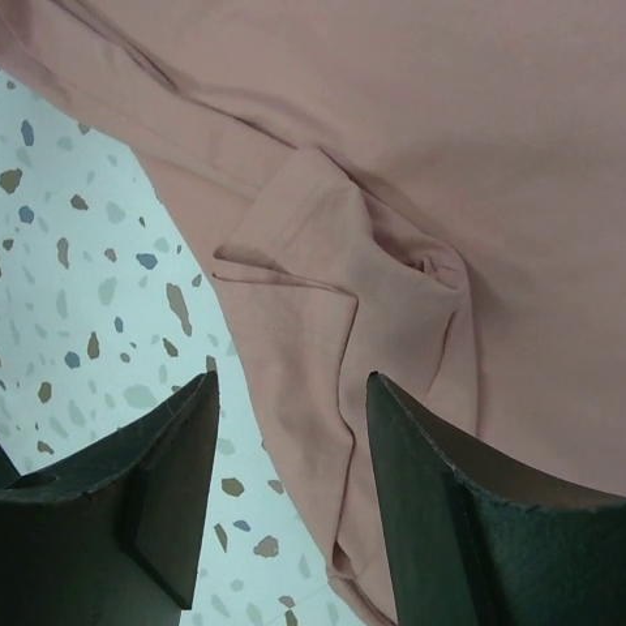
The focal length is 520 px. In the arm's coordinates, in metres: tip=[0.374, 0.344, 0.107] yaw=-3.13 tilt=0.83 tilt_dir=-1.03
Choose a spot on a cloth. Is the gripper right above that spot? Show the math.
Cloth: at (373, 168)
Going straight down, the gripper lands at: (375, 337)
Offset right in the picture ≈ -0.008 m
Offset up in the picture ≈ 0.067 m
Picture right, in the arm's axes = (cos(yaw), sin(yaw)) = (cos(-3.13), sin(-3.13)) = (-1.000, -0.012)
Picture up, in the arm's axes = (-sin(yaw), cos(yaw)) = (0.012, -1.000)
Move = offset right · picture right + offset up · picture up = -0.008 · (-1.000, -0.012) + 0.067 · (0.012, -1.000) = (0.009, -0.067) m
Target = tip + move = (0.374, 0.344) + (0.009, -0.067) = (0.383, 0.277) m
Distance to move = √(0.009² + (-0.067)²) = 0.068 m
Lined up (within 0.02 m)? 0.068 ≥ 0.02, so no
